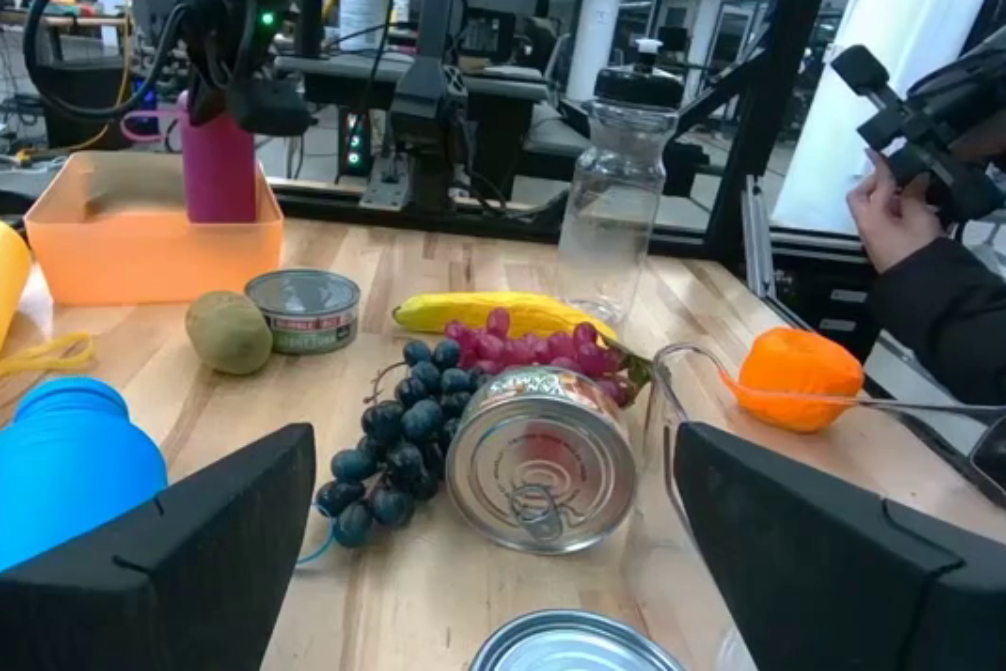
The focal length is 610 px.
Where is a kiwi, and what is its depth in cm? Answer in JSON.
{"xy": [226, 326], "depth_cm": 39.0}
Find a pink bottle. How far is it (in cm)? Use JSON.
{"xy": [219, 145], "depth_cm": 48.5}
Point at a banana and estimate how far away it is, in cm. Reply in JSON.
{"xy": [540, 314], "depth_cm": 46.6}
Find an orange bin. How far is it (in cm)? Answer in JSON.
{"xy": [123, 250], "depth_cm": 45.9}
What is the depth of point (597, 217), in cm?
50.8
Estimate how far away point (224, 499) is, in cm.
7.4
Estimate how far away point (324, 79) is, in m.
1.006
